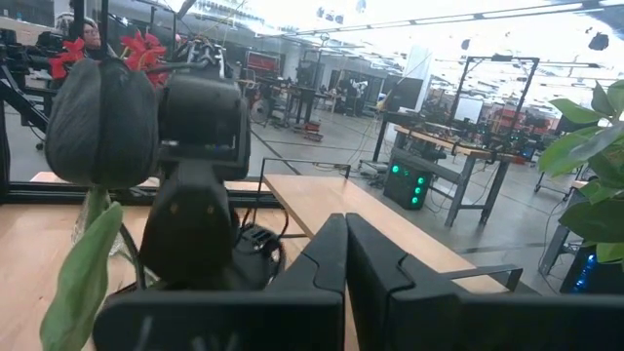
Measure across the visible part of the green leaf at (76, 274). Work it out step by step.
Actual span ≈ 1.7 cm
Endpoints: (60, 269), (106, 285)
Span in pixels = sqrt((106 - 60)^2 + (285 - 269)^2) = 49 px
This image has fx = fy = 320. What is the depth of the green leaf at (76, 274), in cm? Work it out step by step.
Depth = focal length * actual span / span in pixels = 320 * 1.7 / 49 = 11.1 cm
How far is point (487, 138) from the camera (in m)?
3.77
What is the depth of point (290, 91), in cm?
524.3
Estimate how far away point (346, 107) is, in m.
5.18
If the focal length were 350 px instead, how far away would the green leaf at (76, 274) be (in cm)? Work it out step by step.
Depth = focal length * actual span / span in pixels = 350 * 1.7 / 49 = 12.1 cm
